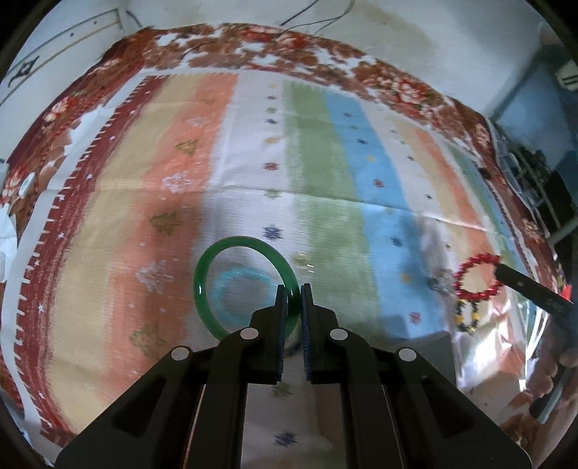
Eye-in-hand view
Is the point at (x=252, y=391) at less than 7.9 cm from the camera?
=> no
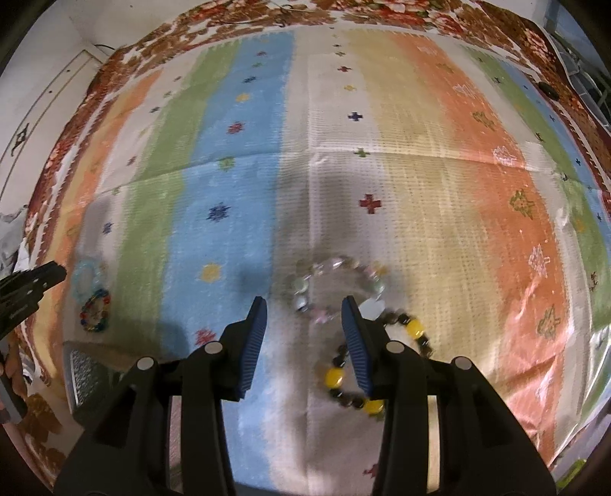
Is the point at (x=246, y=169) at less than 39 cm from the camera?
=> yes
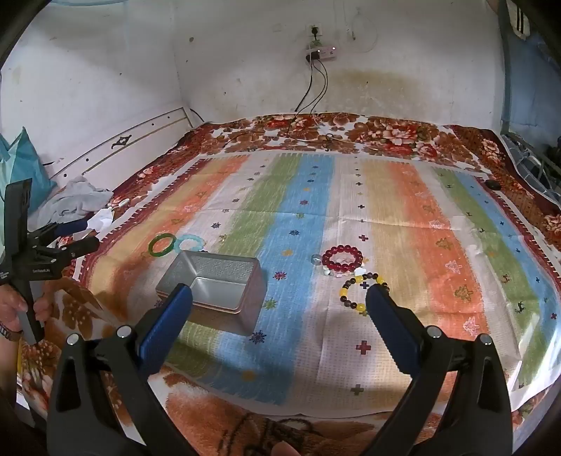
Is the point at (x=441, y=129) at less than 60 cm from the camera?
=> no
